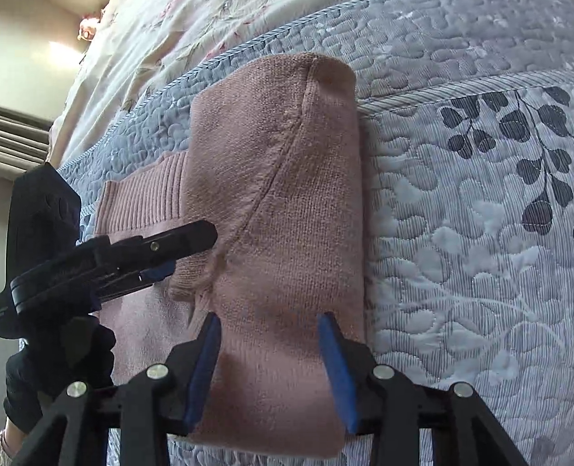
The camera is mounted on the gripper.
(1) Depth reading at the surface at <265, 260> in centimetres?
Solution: 16.8 cm.
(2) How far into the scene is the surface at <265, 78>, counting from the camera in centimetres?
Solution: 18.3 cm.
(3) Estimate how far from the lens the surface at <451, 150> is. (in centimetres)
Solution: 18.0 cm.
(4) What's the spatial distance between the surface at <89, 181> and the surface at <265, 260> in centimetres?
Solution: 41.3 cm.
